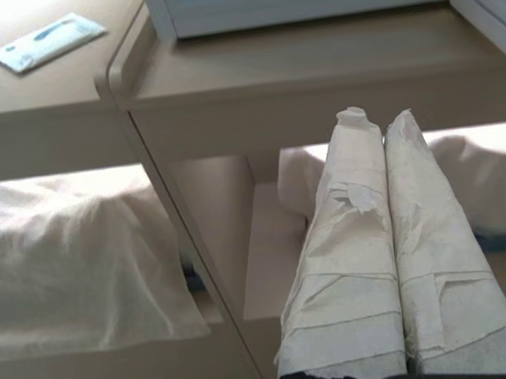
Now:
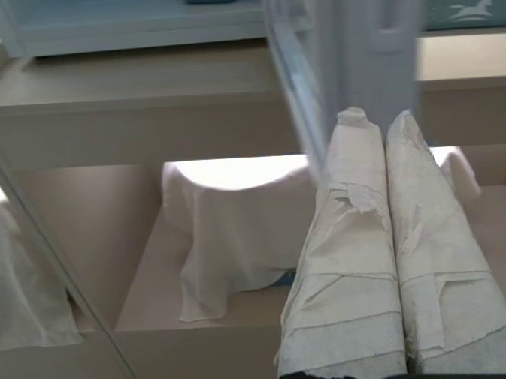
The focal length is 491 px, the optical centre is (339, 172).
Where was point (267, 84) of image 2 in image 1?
[464, 52]
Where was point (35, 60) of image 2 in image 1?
[181, 41]
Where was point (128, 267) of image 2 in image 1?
[244, 253]
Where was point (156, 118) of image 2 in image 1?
[341, 96]
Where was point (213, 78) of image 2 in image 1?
[399, 48]
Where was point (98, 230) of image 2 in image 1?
[222, 218]
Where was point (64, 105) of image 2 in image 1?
[244, 88]
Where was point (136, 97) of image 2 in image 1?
[324, 74]
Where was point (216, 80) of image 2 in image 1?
[403, 51]
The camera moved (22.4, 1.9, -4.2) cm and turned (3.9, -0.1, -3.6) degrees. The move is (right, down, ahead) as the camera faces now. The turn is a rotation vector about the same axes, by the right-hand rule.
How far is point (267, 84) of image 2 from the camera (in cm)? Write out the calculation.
Match in image 1: (464, 52)
Lens distortion: small
Corrected for the turn = (464, 52) rotated by (-3.9, 0.1, 3.6) degrees = (469, 95)
Parallax in x = 469 - 267 = 202 px
Pixels from centre = 469 - 339 = 130 px
Depth = (focal length * move right - pixels from centre * move ahead) / parallax = (491 * 22.4 - 130 * (-4.2)) / 202 = (10998.4 - (-546)) / 202 = 11544.4 / 202 = 57.2 cm
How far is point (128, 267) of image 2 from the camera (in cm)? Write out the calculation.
Match in image 1: (244, 253)
Lens distortion: small
Corrected for the turn = (244, 253) rotated by (-3.9, 0.1, 3.6) degrees = (238, 281)
Parallax in x = 238 - 128 = 110 px
Pixels from centre = 238 - 339 = -101 px
Depth = (focal length * move right - pixels from centre * move ahead) / parallax = (491 * 22.4 - (-101) * (-4.2)) / 110 = (10998.4 - 424.2) / 110 = 10574.2 / 110 = 96.1 cm
